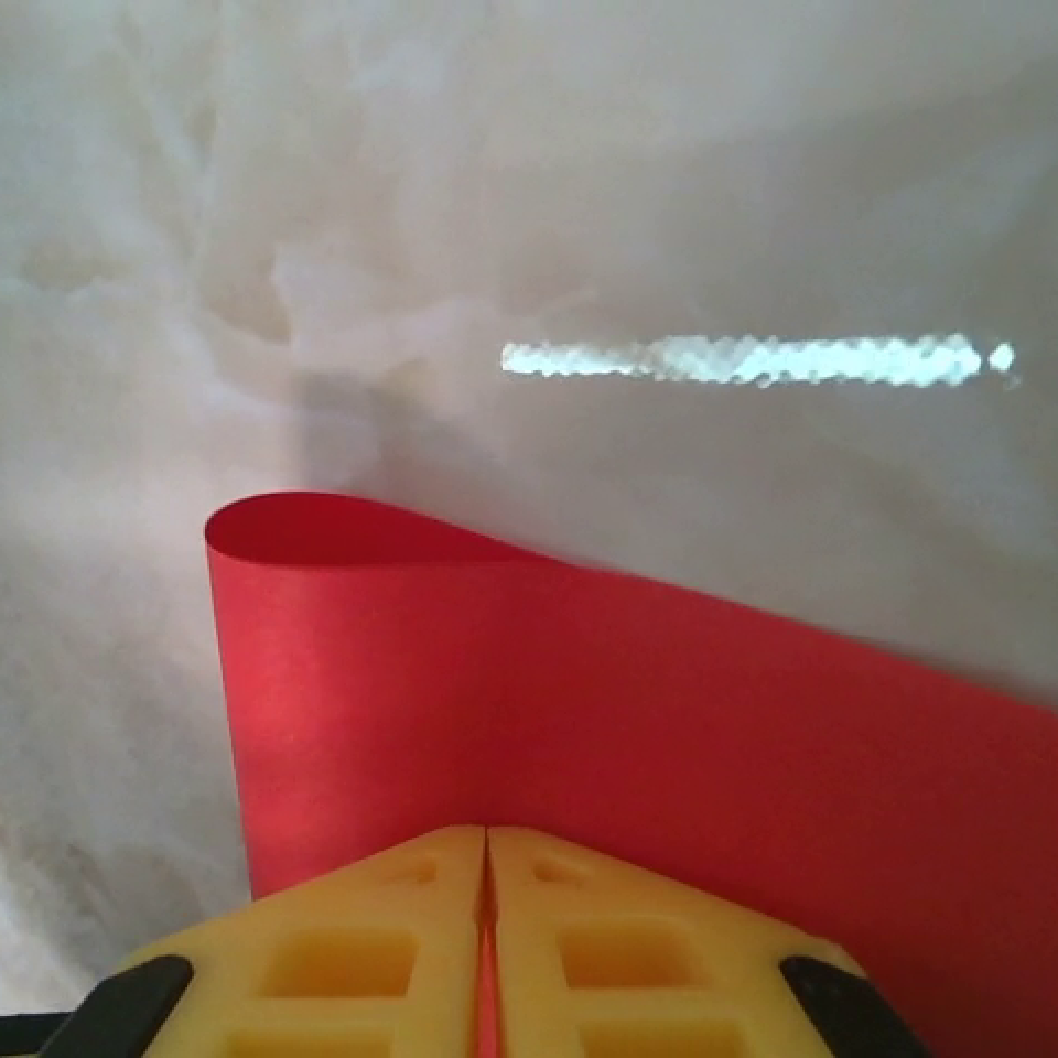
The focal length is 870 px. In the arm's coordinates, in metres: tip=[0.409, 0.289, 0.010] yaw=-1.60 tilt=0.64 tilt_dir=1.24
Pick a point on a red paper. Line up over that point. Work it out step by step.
Red paper: pixel (430, 673)
Where the gripper would land: (497, 862)
Error right in the picture ≈ -0.006 m
Error up in the picture ≈ 0.023 m
Picture right, in the arm's axes = (cos(yaw), sin(yaw)) = (cos(-1.60), sin(-1.60)) = (-0.029, -1.000)
Picture up, in the arm's axes = (-sin(yaw), cos(yaw)) = (1.000, -0.029)
Move = error right × picture right + error up × picture up = -0.006 × (-0.029, -1.000) + 0.023 × (1.000, -0.029) = (0.023, 0.005) m
Goal = tip + move = (0.409, 0.289) + (0.023, 0.005) = (0.432, 0.294) m
Length of the move = √(0.023² + 0.005²) = 0.024 m
Lined up before the move (within 0.02 m)? 0.024 ≥ 0.02, so no
